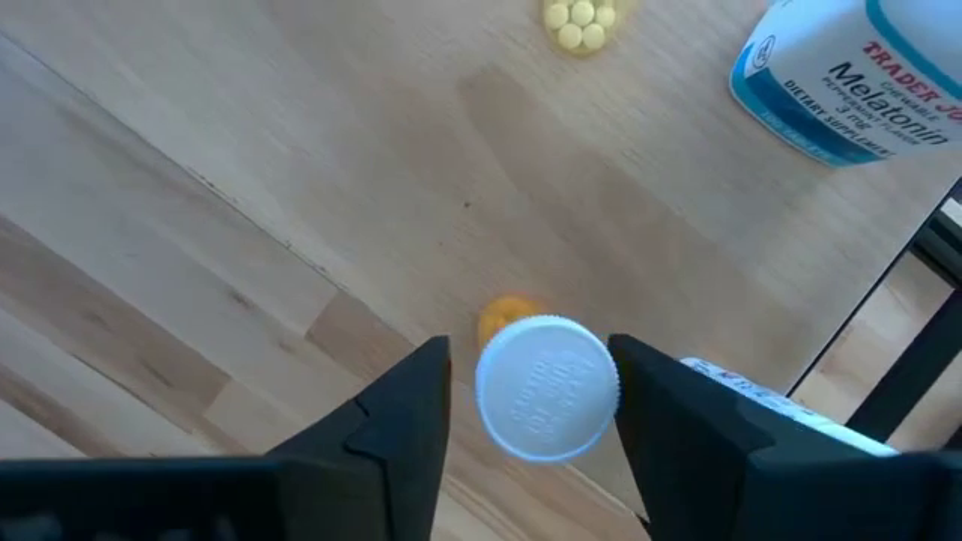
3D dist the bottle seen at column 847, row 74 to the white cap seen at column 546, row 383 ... 9.9 centimeters.
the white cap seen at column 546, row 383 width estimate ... 2.5 centimeters.
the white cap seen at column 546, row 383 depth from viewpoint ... 8.6 centimeters.
